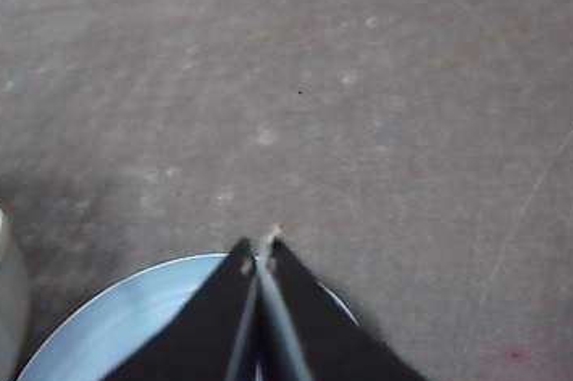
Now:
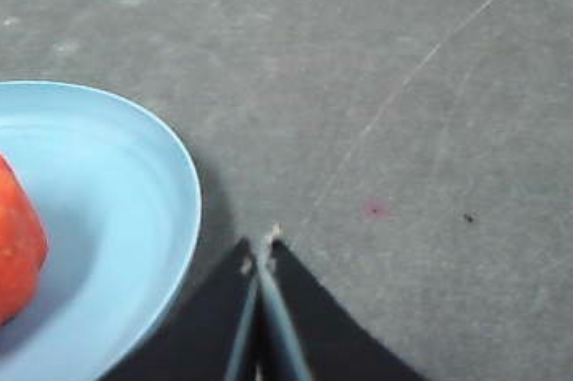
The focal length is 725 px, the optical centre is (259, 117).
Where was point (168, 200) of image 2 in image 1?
hidden
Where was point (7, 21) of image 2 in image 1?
[169, 171]
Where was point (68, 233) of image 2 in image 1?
out of view
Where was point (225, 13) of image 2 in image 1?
[350, 147]
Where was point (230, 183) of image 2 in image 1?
[389, 331]
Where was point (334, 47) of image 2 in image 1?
[452, 179]
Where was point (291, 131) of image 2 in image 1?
[430, 274]
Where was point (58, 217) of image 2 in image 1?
hidden
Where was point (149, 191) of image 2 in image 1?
hidden
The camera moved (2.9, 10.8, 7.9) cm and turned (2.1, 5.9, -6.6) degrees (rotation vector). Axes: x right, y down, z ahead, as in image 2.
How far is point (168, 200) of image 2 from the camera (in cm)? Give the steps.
Same point in image 1: hidden, so can't triangulate
Depth ≈ 30.0 cm
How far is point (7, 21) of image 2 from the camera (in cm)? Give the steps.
Same point in image 1: (169, 171)
Lens distortion: small
Corrected for the turn = (169, 171) rotated by (-2.1, -5.9, 6.6) degrees = (84, 184)
Parallax in y = 184 − 21 = 163 px
Pixels from centre = 184 − 117 = 67 px
Depth = (focal length × move down − pixels from centre × move ahead) / parallax = (725 × 10.8 − 67 × 7.9) / 163 = (7830 − 529.3) / 163 = 7300.7 / 163 = 44.8 cm
